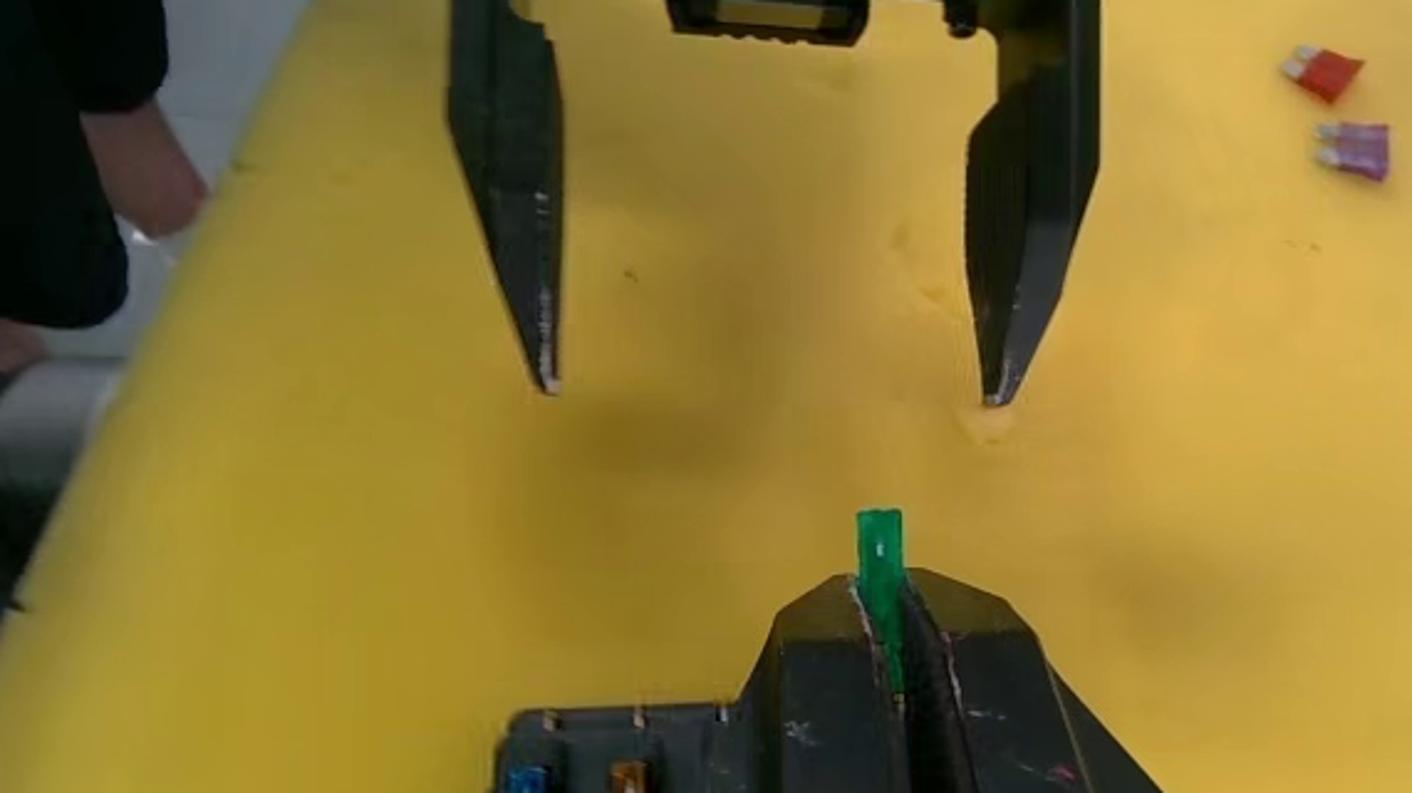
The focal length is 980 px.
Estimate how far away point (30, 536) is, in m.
0.195
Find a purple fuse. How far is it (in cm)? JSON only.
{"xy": [1351, 152], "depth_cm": 27.4}
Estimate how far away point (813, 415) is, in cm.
21.2
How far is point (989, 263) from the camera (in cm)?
16.6
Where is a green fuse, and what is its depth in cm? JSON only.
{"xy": [880, 566], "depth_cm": 9.5}
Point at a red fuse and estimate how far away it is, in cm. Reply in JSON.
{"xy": [1329, 70], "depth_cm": 28.6}
